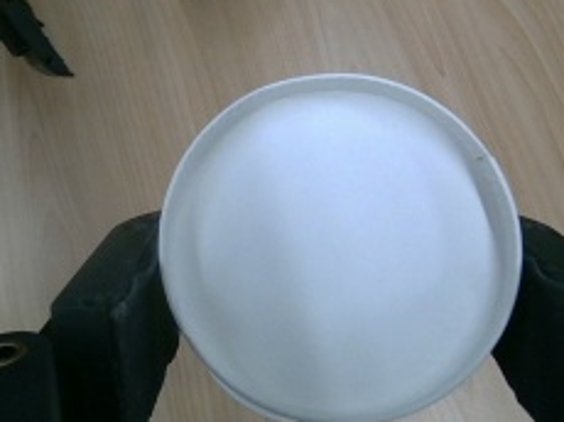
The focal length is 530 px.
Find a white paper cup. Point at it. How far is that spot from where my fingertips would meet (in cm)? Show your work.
Where the fingertips would meet: at (325, 261), depth ≈ 11.2 cm
White paper cup: at (339, 251), depth ≈ 8.3 cm
Forward = object depth - fingertip depth = 8.3 - 11.2 = -2.9 cm
Right of the fingertips ≈ 0.0 cm
Down from the fingertips ≈ -0.4 cm
Total distance = √(forward² + right² + down²) = √((-2.9)² + 0.0² + (-0.4)²) = 2.9 cm
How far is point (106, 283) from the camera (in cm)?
7.4
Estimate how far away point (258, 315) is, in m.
0.082
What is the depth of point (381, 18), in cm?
38.2
